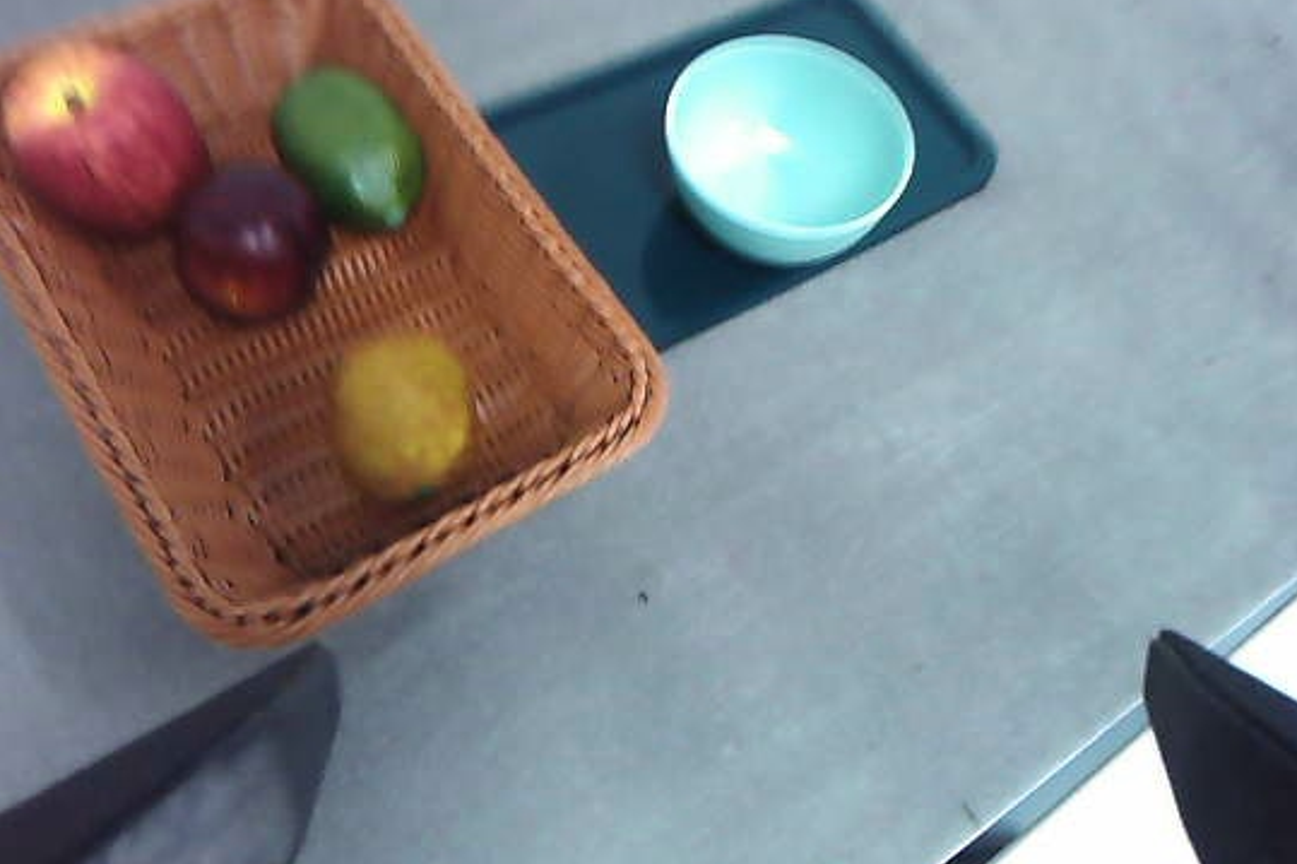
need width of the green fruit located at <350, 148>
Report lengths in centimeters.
approximately 5.1 centimeters
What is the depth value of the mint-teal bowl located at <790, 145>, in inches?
approximately 23.0 inches
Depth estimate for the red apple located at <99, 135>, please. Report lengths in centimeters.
approximately 43.1 centimeters
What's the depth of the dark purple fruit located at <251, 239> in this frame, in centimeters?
approximately 43.5 centimeters
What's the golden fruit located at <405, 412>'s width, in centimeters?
approximately 5.2 centimeters
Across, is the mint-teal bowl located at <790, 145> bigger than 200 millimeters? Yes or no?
no
